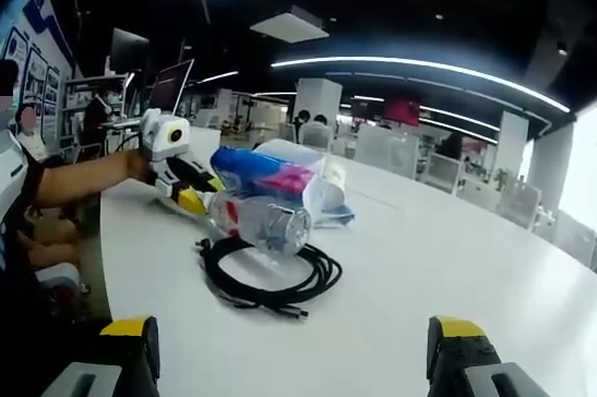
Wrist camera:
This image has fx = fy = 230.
gripper opening for the bottle at pixel 273,227 (cm) = 5.4
the bottle at pixel 273,227 depth value (cm) = 23.5
